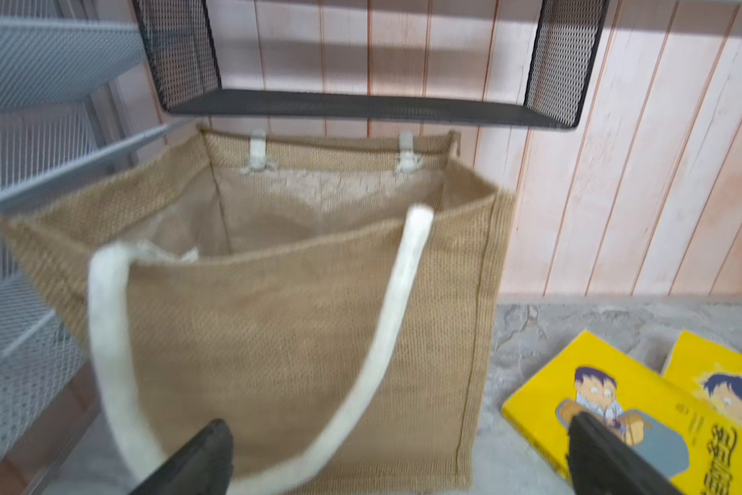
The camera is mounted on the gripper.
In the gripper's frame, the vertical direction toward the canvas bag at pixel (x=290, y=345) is down.
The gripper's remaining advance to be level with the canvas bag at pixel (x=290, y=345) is 83 millimetres.
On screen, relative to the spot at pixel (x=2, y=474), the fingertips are higher.
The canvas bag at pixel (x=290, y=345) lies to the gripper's left.
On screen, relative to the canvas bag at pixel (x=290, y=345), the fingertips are lower.
